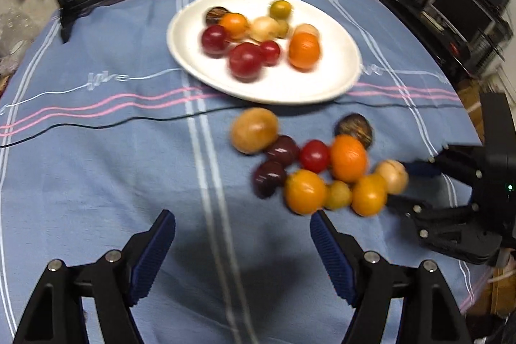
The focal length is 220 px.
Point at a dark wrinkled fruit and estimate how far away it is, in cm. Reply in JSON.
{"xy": [268, 176], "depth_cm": 17.9}
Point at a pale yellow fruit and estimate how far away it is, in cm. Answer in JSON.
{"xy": [390, 170], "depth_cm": 18.7}
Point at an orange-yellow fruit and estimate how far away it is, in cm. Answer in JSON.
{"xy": [370, 191], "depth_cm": 17.1}
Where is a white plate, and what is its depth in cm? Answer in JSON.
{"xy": [280, 84], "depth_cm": 24.3}
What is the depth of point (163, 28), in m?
0.28
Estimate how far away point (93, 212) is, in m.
0.17
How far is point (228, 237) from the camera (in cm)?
17.6
